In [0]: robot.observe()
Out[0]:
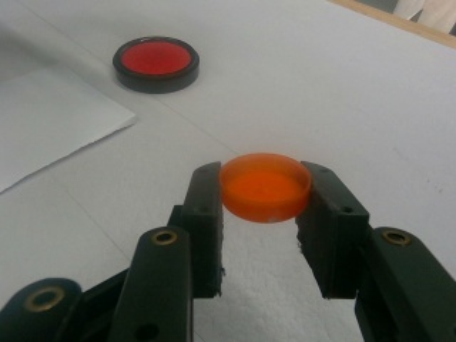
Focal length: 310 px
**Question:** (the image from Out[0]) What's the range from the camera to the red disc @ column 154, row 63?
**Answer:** 24.6 cm

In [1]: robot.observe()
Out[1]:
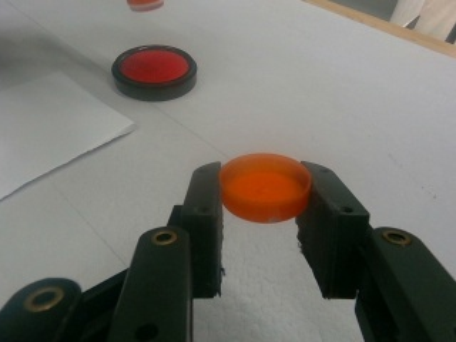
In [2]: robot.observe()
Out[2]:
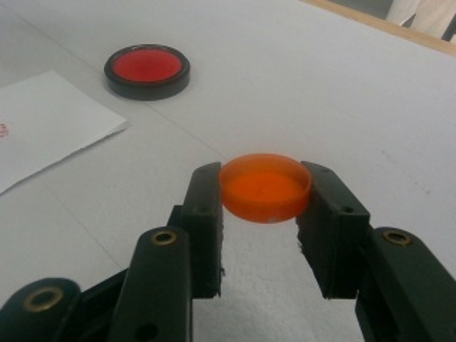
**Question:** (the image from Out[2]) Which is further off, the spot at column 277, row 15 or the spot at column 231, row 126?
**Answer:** The spot at column 277, row 15

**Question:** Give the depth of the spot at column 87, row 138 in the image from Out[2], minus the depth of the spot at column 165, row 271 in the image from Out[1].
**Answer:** 14.9 cm

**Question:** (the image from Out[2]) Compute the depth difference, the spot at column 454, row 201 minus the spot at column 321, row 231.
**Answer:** 11.2 cm

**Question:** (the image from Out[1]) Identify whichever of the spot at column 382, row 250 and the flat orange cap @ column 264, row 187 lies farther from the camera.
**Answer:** The flat orange cap @ column 264, row 187

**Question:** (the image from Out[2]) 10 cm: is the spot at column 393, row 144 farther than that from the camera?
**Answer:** Yes

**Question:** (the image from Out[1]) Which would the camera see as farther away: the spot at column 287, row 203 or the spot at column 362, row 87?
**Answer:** The spot at column 362, row 87

